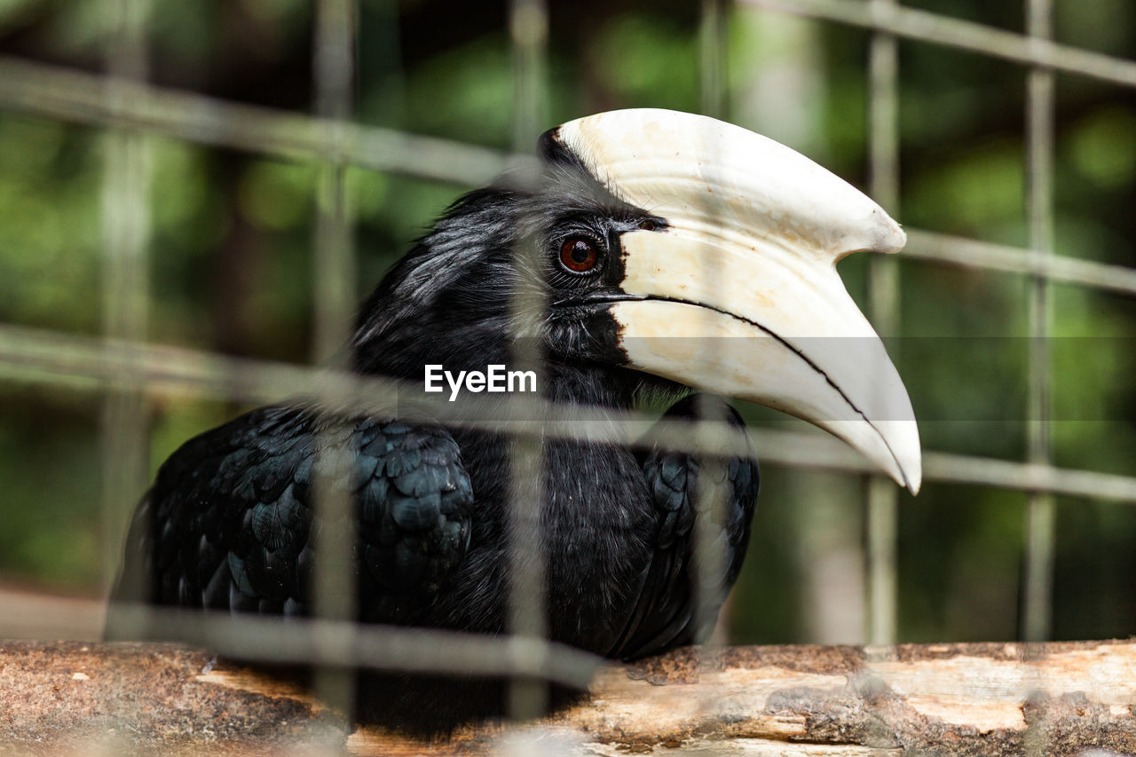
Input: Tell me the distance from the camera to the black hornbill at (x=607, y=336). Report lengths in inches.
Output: Approx. 30.7 inches.
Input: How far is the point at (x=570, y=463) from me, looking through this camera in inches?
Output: Approx. 30.3 inches.
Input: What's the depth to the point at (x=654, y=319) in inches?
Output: Approx. 30.4 inches.
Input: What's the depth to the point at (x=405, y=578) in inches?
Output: Approx. 28.4 inches.
